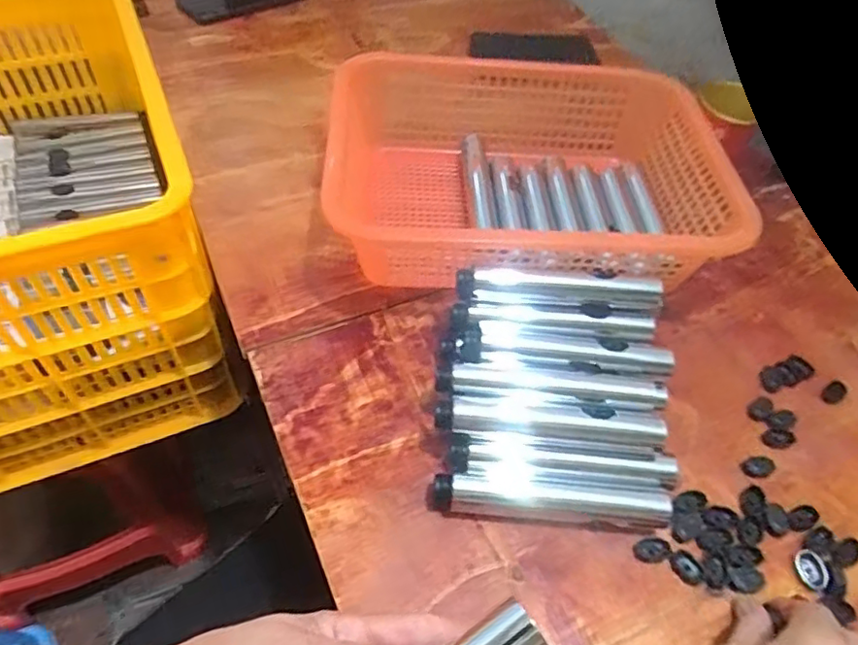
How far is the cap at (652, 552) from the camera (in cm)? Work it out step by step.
Edges: (632, 550), (672, 550)
Real size ≈ 2.5 cm
Size in the image = 672 − 632 = 40 px
Focal length ≈ 590 px
Distance = focal length × real size ÷ size in the image = 590 × 2.5 ÷ 40 = 36.9 cm
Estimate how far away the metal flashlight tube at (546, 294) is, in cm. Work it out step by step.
Edges: (455, 285), (663, 299)
Real size ≈ 15.5 cm
Size in the image = √((663 − 455)² + (299 − 285)²) = 208 px
Distance = focal length × real size ÷ size in the image = 590 × 15.5 ÷ 208 = 44.0 cm
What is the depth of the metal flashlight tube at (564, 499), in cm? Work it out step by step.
Edges: (427, 490), (673, 513)
Real size ≈ 15.8 cm
Size in the image = √((673 − 427)² + (513 − 490)²) = 247 px
Distance = focal length × real size ÷ size in the image = 590 × 15.8 ÷ 247 = 37.7 cm
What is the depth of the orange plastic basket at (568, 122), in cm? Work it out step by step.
Edges: (320, 201), (756, 204)
Real size ≈ 39.1 cm
Size in the image = √((756 − 320)² + (204 − 201)²) = 436 px
Distance = focal length × real size ÷ size in the image = 590 × 39.1 ÷ 436 = 52.9 cm
